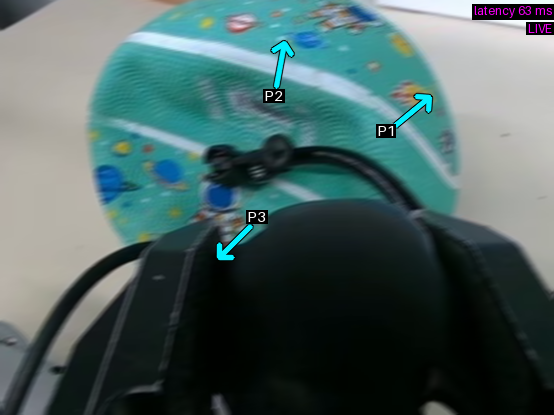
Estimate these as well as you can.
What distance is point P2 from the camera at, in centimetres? ~19.2 centimetres
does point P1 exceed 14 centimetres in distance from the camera Yes
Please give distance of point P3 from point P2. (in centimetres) ~12.7 centimetres
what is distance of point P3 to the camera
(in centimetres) ~8.7 centimetres
